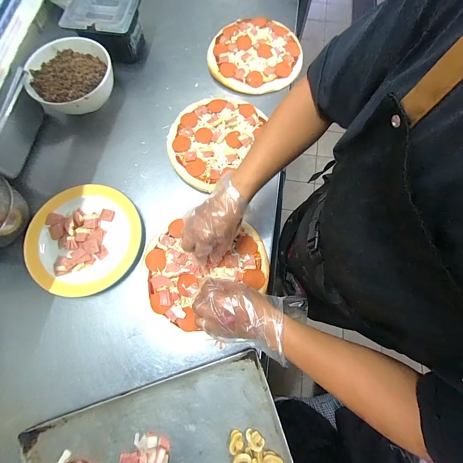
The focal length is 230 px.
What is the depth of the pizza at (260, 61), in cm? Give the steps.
Edge pixels: (207, 56), (302, 56)
True span: about 25.9 cm
Apparent span = 302 - 207 = 95 px
Distance = focal length * true span / apparent span = 230 * 25.9 / 95 = 62.7 cm
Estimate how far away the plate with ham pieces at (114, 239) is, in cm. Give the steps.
Edge pixels: (23, 240), (144, 240)
True span: about 26.1 cm
Apparent span = 144 - 23 = 121 px
Distance = focal length * true span / apparent span = 230 * 26.1 / 121 = 49.6 cm
